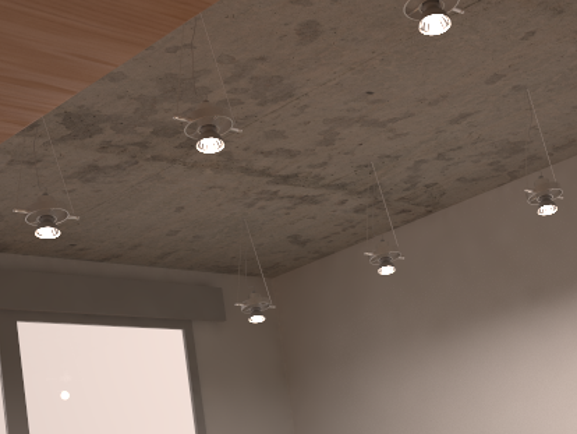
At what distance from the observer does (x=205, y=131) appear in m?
3.42

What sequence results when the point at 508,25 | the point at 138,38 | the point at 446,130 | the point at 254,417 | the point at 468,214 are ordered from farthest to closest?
the point at 254,417, the point at 468,214, the point at 446,130, the point at 508,25, the point at 138,38

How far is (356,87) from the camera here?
4.40 meters

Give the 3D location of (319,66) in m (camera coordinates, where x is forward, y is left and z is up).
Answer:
(4.20, -0.11, 0.49)

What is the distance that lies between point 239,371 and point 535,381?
67.7 inches

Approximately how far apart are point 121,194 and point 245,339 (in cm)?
161

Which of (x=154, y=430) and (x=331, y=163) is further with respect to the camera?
(x=154, y=430)

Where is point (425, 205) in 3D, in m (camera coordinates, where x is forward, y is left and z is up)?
(5.87, -0.65, 0.06)

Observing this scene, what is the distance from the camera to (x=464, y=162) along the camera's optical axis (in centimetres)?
532

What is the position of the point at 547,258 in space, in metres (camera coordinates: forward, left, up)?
(5.47, -1.15, -0.18)

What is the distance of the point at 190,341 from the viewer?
6.31 metres

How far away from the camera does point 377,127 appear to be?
480 cm

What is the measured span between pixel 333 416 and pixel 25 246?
177 cm

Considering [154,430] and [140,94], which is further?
[154,430]

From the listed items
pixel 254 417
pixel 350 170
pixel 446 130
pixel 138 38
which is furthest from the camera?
pixel 254 417

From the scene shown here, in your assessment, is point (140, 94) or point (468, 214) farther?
point (468, 214)

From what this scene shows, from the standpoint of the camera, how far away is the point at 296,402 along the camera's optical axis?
6602 millimetres

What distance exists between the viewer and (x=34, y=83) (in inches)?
85.5

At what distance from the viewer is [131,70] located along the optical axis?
4076 mm

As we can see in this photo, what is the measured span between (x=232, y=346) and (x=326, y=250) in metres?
0.71

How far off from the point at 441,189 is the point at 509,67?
1.32 meters

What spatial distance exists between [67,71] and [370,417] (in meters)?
4.29

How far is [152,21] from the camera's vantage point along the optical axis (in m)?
2.00
